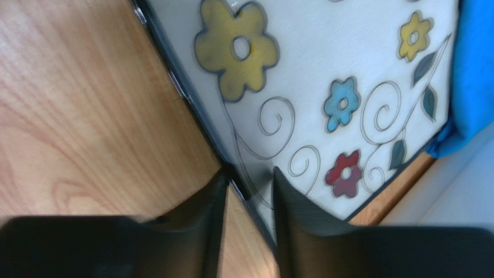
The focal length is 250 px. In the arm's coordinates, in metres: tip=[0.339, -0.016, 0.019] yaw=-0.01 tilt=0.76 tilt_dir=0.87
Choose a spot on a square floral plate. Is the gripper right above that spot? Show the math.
Square floral plate: at (311, 78)
Going straight down, the gripper lands at: (246, 171)
Gap right in the picture ≈ 0.043 m
Gap up in the picture ≈ 0.053 m
Picture right, in the arm's axes = (cos(yaw), sin(yaw)) = (cos(-0.01), sin(-0.01)) = (1.000, -0.010)
Picture up, in the arm's axes = (-sin(yaw), cos(yaw)) = (0.010, 1.000)
Move = gap right × picture right + gap up × picture up = 0.043 × (1.000, -0.010) + 0.053 × (0.010, 1.000) = (0.044, 0.053) m
Target = tip + move = (0.339, -0.016) + (0.044, 0.053) = (0.383, 0.037) m
Distance to move = √(0.044² + 0.053²) = 0.069 m
Lined up (within 0.02 m)? 0.069 ≥ 0.02, so no
